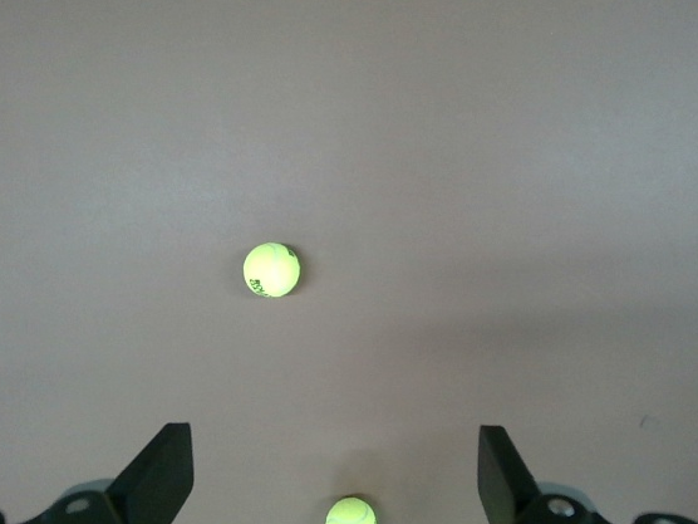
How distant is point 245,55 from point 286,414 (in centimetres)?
47.2

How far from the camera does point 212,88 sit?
0.626 metres

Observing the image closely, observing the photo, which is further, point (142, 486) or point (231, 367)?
point (231, 367)

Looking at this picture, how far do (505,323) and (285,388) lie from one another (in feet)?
1.013

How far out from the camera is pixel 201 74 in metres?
0.625

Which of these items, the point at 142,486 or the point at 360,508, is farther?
the point at 360,508

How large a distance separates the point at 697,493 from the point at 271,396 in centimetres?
61.4

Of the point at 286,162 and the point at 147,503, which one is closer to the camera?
the point at 147,503

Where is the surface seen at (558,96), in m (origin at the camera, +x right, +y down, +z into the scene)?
(0.269, -0.213, 0.617)

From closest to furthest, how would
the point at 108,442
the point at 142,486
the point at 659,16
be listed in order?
the point at 142,486
the point at 659,16
the point at 108,442

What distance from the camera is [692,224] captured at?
0.628 metres

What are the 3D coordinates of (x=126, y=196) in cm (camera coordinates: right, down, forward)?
(-28.9, -8.5, 64.0)

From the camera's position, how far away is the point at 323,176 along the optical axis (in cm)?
63.3

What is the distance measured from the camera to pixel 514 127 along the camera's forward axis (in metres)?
0.622

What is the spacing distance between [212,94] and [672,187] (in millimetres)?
611

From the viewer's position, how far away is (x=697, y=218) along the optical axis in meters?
0.627

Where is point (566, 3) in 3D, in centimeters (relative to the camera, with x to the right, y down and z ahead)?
(27.6, -32.8, 60.7)

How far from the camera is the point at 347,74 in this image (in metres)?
0.621

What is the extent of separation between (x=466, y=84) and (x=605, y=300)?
1.118 ft

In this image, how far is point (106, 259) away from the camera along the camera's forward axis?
0.648 meters

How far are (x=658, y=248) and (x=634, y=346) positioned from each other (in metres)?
0.136

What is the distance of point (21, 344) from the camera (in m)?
0.661

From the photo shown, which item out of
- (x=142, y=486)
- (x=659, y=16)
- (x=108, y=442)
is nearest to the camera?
(x=142, y=486)
